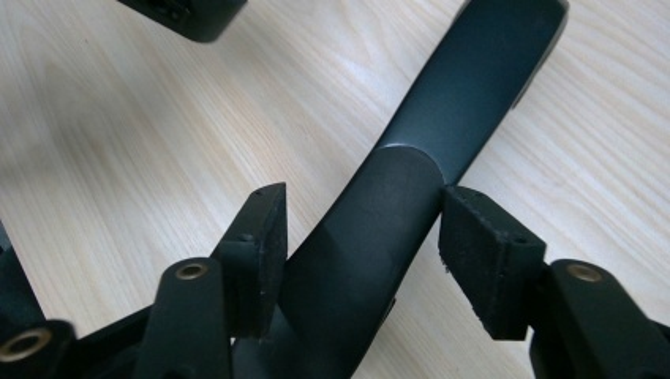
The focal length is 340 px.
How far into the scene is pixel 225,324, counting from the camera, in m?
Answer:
0.055 m or so.
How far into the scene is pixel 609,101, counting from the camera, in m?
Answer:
0.198 m or so.
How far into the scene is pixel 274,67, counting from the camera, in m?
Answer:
0.223 m or so.
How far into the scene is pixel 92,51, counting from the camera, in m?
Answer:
0.239 m or so.
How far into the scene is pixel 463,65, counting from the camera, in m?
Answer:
0.128 m or so.
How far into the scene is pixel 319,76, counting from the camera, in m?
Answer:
0.218 m or so.
